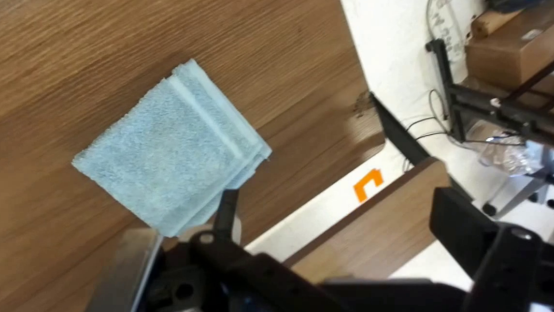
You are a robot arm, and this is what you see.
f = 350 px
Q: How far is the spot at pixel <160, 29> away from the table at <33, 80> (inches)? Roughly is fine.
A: 5 in
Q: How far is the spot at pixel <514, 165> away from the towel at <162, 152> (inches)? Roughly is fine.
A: 61 in
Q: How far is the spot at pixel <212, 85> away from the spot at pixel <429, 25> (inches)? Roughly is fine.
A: 46 in
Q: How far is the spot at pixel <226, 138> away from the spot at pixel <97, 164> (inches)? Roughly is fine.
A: 6 in
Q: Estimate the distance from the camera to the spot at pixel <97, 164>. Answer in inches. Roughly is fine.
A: 16 in
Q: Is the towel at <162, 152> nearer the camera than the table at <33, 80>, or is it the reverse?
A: The table
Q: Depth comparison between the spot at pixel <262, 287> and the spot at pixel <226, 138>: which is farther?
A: The spot at pixel <226, 138>
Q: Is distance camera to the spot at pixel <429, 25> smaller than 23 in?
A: No
